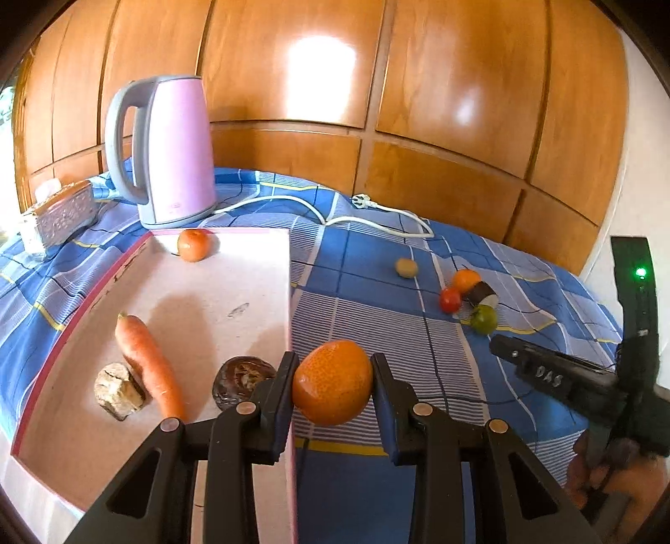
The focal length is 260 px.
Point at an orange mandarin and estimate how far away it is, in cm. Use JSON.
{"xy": [332, 381], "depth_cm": 9.3}
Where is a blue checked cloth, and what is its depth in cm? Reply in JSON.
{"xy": [401, 342], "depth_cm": 22.2}
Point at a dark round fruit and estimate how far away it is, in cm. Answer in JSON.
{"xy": [238, 381], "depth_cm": 13.3}
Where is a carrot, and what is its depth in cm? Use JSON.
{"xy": [149, 364], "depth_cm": 12.8}
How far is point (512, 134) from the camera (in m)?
0.380
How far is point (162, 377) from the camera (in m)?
0.127
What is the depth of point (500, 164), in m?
0.427
